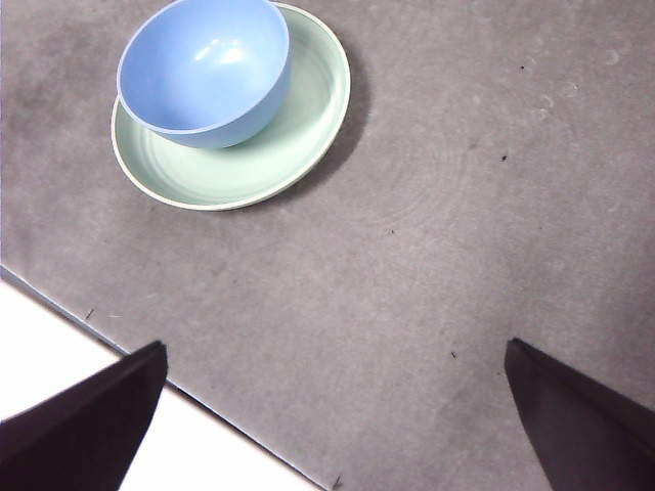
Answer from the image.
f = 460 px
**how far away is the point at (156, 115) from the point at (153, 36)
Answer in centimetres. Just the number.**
6.6

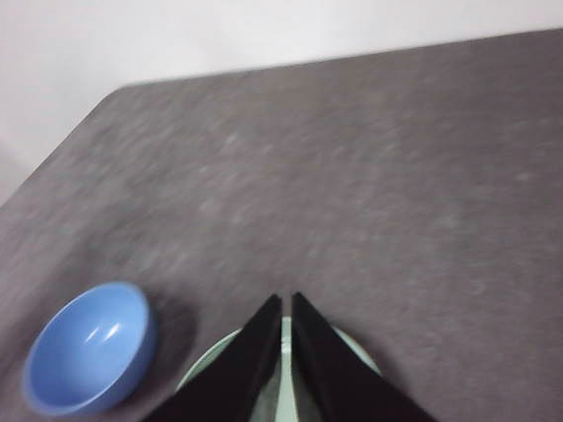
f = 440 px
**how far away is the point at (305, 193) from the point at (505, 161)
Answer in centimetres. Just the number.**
22.6

